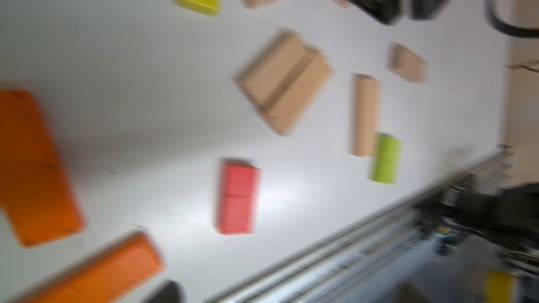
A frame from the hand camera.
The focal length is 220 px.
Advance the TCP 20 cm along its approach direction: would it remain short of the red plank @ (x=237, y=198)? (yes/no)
No.
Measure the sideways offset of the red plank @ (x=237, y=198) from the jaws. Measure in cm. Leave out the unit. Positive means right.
-4.6
